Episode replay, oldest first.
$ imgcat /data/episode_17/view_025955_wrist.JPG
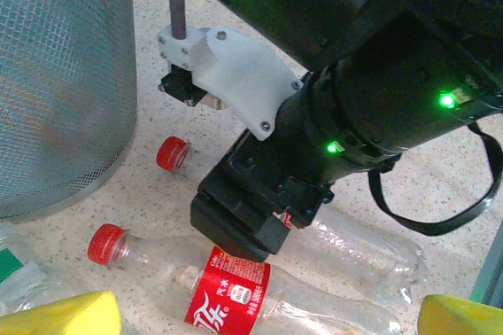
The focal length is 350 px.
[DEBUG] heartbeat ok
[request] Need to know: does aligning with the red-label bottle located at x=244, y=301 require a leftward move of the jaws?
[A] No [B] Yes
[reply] [B]
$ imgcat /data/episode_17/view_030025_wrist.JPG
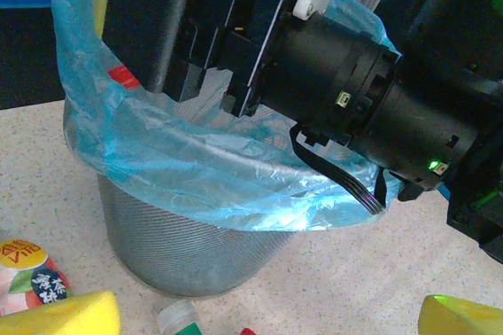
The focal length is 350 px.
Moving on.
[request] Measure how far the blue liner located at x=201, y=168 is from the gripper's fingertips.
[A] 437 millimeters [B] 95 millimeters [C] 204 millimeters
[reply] [B]
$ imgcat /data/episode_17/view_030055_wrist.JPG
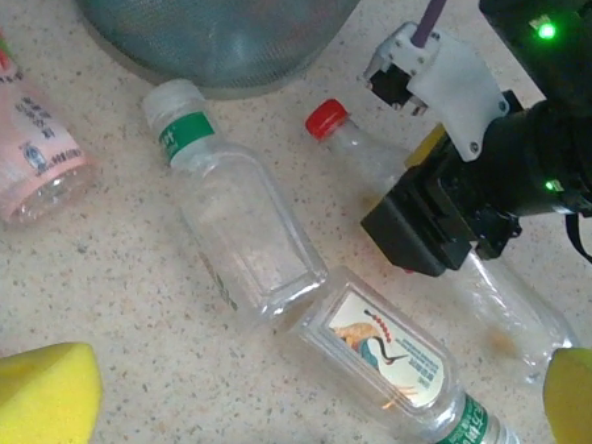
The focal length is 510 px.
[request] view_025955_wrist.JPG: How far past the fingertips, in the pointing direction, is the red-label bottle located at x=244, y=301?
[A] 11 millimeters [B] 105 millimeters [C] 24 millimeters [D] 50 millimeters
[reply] [B]
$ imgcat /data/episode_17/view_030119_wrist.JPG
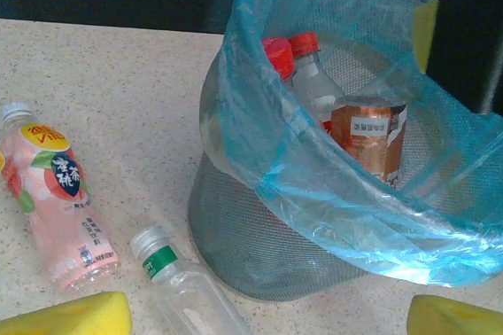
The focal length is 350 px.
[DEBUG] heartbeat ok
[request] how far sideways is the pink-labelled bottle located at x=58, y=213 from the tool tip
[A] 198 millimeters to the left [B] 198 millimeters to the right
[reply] [A]
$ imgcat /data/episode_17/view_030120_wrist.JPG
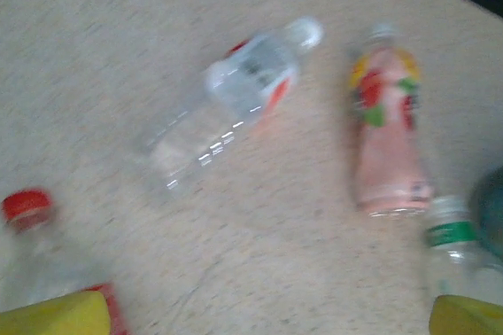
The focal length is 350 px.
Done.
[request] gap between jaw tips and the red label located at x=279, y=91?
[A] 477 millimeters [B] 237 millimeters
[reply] [B]
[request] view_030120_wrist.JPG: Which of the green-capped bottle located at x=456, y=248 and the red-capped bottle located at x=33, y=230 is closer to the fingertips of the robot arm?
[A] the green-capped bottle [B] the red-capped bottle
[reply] [B]
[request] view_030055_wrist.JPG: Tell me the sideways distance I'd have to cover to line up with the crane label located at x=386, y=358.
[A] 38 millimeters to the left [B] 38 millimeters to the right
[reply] [B]
